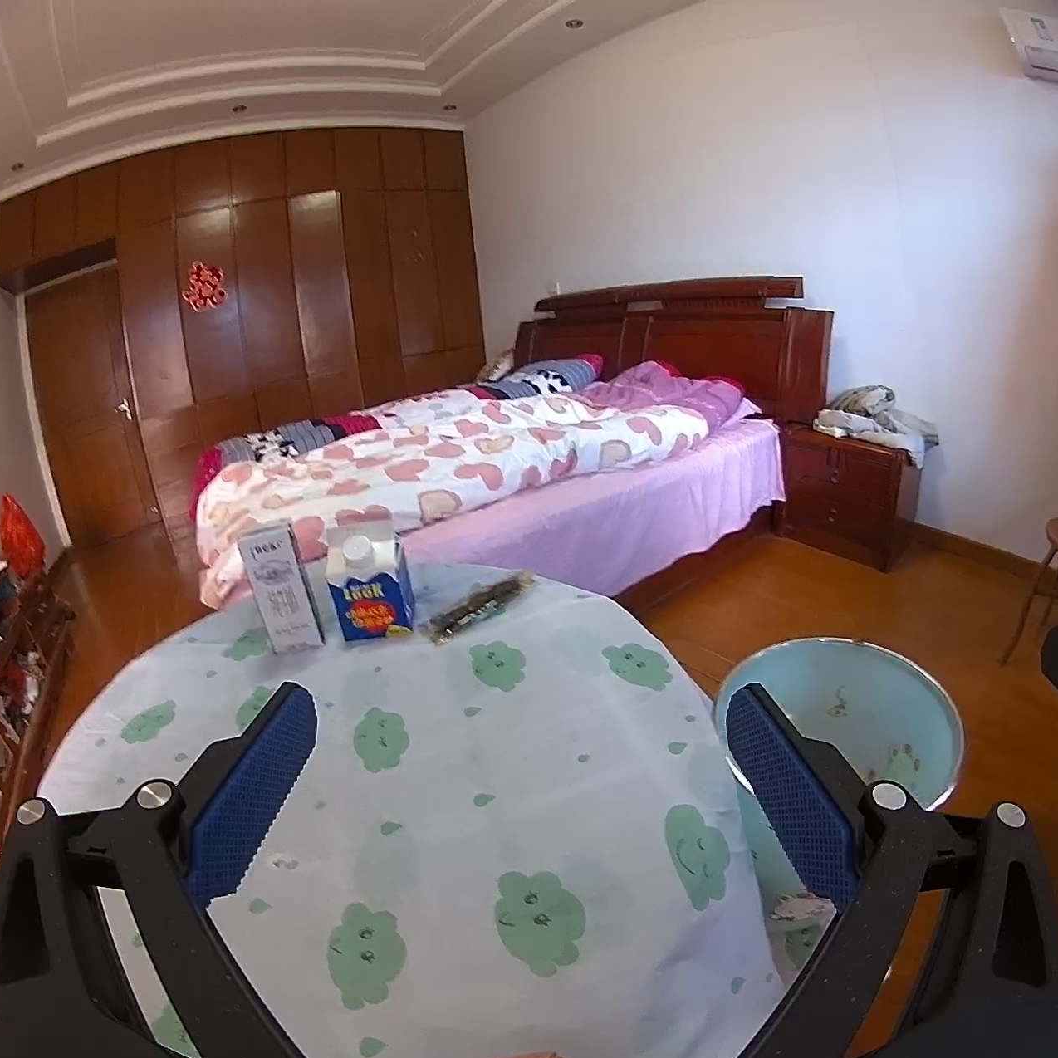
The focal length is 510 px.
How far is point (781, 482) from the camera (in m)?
1.886
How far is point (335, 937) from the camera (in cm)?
20.4
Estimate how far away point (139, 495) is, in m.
2.990
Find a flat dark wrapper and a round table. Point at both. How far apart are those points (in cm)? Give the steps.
Flat dark wrapper: at (481, 611), depth ≈ 50.5 cm
Round table: at (438, 831), depth ≈ 27.8 cm
Offset across the image ≈ 11.1 cm
Depth offset = 50.5 − 27.8 = 22.7 cm
Straight-line distance = √(offset across the image² + depth offset²) = √(11.1² + 22.7²) = 25.3 cm
